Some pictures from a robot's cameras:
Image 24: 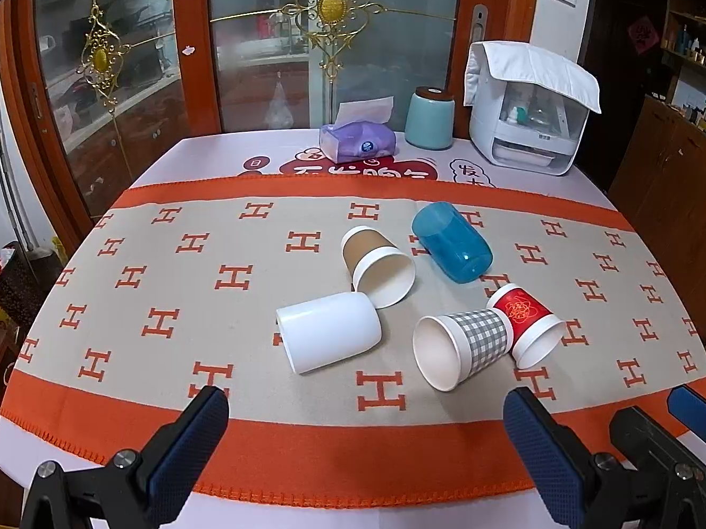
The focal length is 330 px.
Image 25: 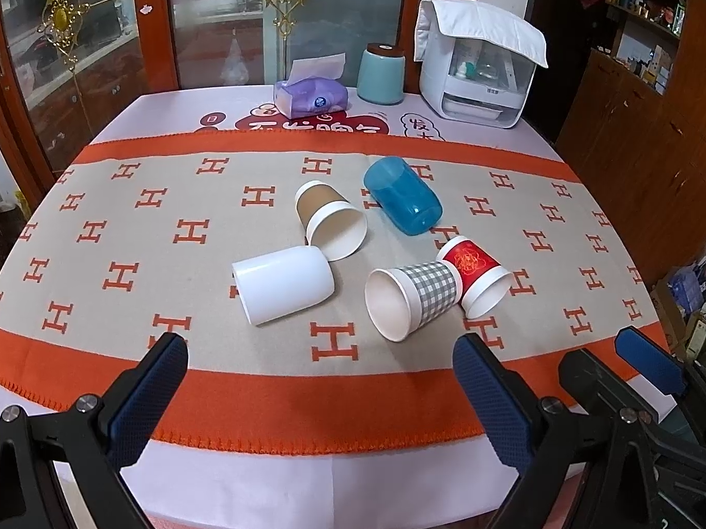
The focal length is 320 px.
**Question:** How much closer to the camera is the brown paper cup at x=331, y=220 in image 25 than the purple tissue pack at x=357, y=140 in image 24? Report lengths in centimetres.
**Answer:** 24.0 cm

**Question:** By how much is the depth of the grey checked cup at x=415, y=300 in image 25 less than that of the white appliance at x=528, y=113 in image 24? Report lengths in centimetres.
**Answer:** 29.4 cm

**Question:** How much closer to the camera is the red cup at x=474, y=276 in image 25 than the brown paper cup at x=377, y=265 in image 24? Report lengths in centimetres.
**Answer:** 4.9 cm

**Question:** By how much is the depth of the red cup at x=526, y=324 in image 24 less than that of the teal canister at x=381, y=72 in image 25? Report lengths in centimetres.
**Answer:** 32.6 cm

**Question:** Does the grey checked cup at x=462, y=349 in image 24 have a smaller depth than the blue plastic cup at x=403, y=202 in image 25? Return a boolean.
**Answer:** true

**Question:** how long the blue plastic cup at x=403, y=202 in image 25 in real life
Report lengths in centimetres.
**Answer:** 11.6 cm

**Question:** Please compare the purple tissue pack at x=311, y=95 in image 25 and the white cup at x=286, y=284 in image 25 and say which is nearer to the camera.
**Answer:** the white cup

